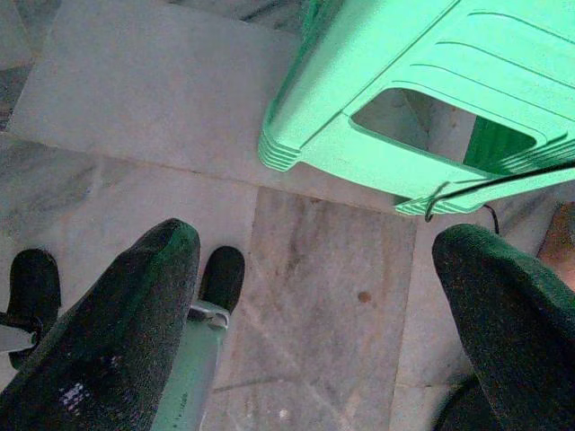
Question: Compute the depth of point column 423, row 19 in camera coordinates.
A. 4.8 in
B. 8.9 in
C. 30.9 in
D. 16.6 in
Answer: B.

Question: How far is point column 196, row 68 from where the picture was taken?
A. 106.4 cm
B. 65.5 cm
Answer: B.

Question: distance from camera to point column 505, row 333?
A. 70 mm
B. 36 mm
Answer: A.

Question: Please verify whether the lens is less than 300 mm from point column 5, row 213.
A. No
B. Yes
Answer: A.

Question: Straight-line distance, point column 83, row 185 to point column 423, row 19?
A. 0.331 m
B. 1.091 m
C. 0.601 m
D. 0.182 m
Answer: C.

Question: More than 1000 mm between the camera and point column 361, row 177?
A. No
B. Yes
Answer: A.

